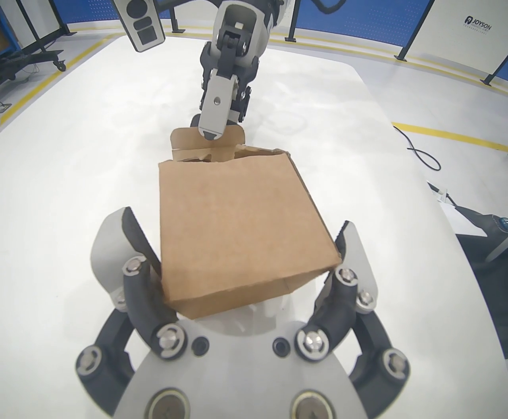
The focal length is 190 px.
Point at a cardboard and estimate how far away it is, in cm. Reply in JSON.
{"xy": [244, 233], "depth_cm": 9.3}
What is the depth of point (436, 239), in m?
0.198
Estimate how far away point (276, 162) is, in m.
0.121
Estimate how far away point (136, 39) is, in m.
0.166
